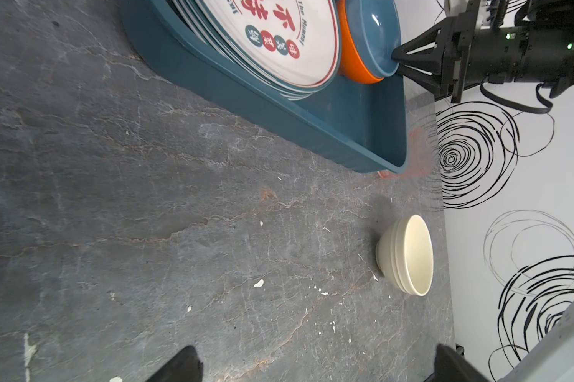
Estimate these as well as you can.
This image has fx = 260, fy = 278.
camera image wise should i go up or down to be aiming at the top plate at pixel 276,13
Up
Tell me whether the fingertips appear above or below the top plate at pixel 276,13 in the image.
Below
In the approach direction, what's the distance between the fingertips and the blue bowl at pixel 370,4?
0.365 m
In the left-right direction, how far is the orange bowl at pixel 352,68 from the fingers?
Right 0.050 m
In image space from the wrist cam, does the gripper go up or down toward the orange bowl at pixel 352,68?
Up
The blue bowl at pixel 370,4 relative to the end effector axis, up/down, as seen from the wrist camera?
Up 0.165 m
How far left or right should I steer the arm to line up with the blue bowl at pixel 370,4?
Right 0.076 m
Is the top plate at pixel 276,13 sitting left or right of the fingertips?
Left
